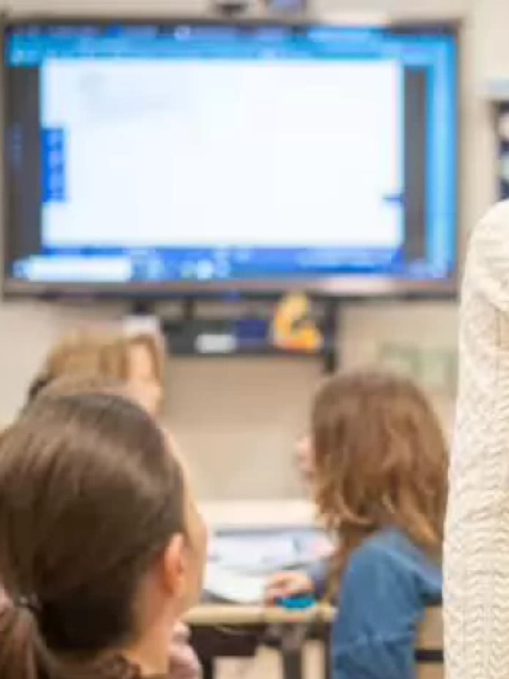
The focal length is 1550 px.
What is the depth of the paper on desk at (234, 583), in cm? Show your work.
Edge pixels: (204, 578), (264, 593)
Physical size ≈ 11.1 cm
Apparent size = √((264 − 204)² + (593 − 578)²) = 62 px
Distance = focal length × physical size / apparent size = 1550 × 11.1 / 62 = 277.5 cm
